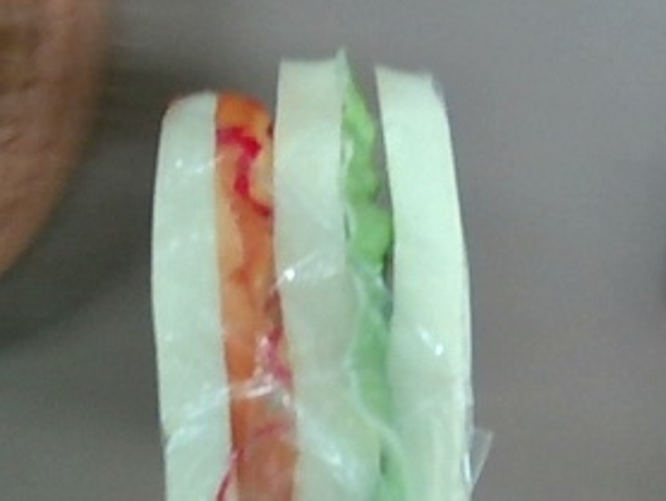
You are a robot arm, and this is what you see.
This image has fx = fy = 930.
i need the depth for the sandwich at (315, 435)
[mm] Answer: 109 mm
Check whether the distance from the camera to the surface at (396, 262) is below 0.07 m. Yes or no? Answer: no
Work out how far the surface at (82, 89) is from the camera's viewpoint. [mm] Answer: 319 mm
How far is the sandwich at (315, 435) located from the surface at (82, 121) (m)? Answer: 0.291 m
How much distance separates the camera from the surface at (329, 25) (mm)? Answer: 353 mm
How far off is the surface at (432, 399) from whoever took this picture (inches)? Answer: 4.3 in
